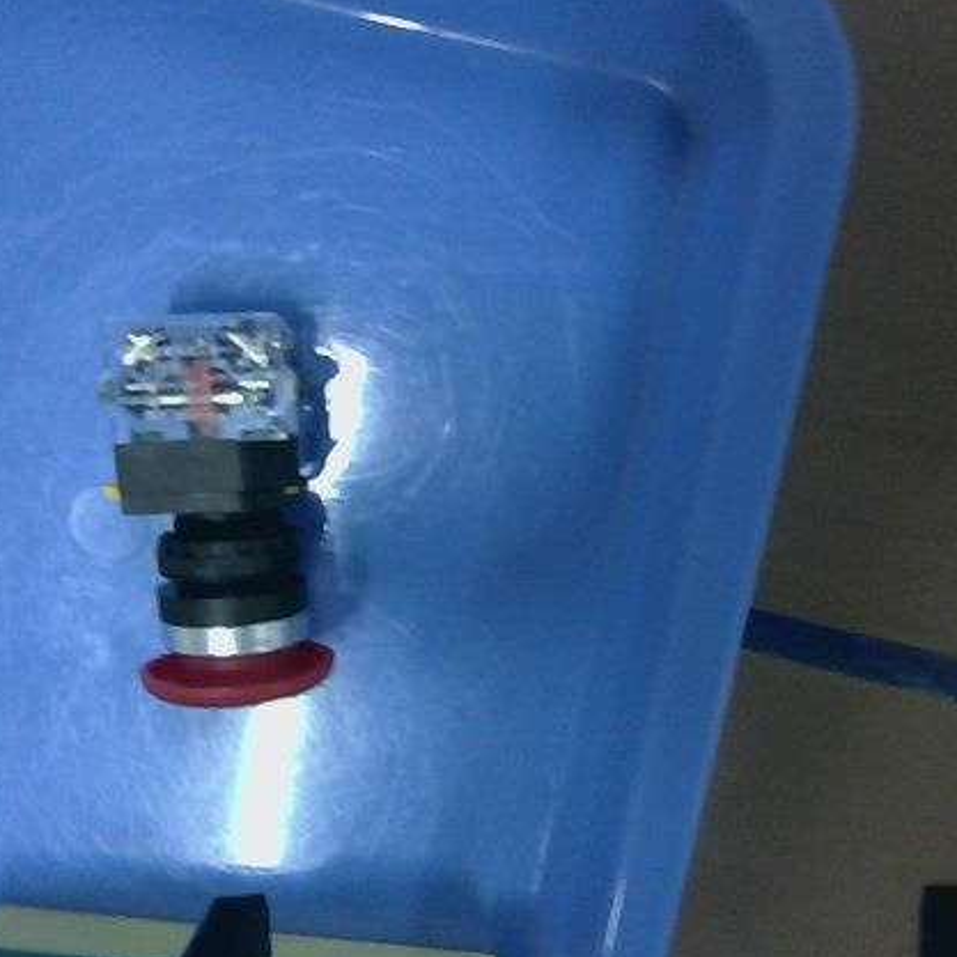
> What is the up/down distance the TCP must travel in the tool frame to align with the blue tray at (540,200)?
Target offset 11.7 cm up.
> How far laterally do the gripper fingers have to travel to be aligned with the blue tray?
Around 0.5 cm to the left.
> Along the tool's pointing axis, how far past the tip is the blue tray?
Roughly 6.1 cm ahead of the tips.
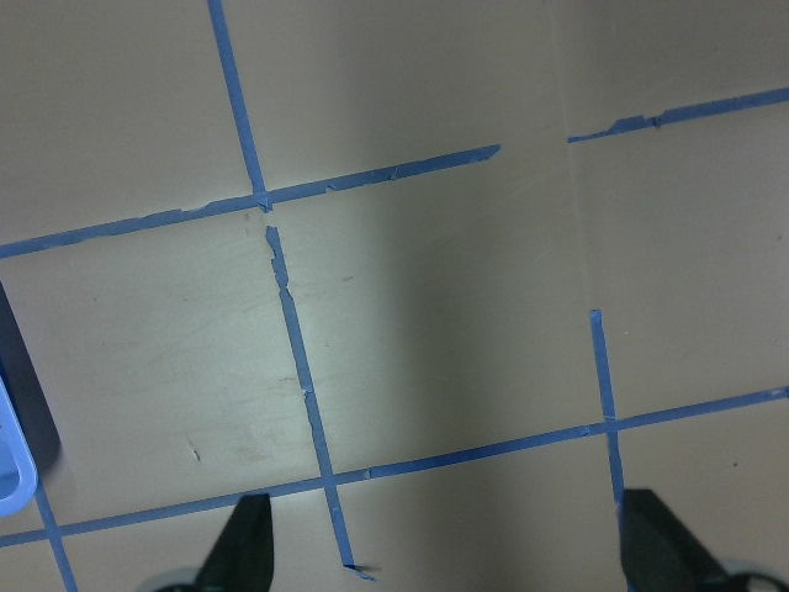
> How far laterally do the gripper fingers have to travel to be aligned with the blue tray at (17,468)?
Around 31.1 cm to the left.
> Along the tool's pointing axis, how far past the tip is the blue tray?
Roughly 27.6 cm ahead of the tips.
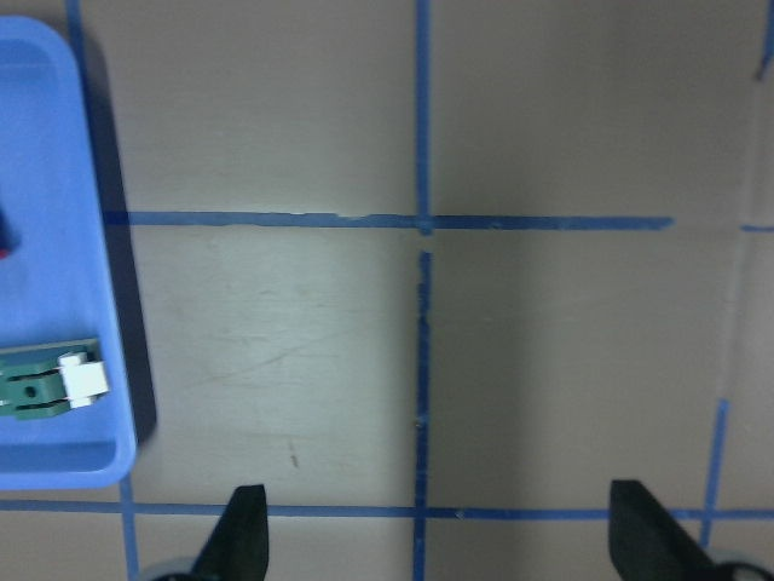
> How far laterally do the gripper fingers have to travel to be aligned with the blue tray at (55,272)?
Around 26.3 cm to the left.
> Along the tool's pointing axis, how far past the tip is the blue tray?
Roughly 26.2 cm ahead of the tips.
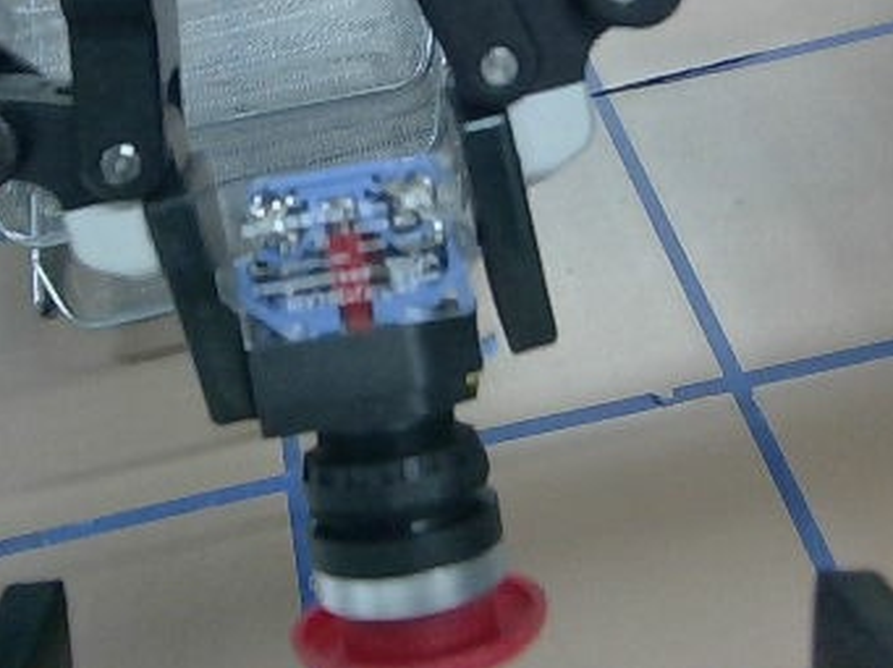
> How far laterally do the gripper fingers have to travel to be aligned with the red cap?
Around 1.3 cm to the left.
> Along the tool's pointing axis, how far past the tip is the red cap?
Roughly 10.3 cm ahead of the tips.
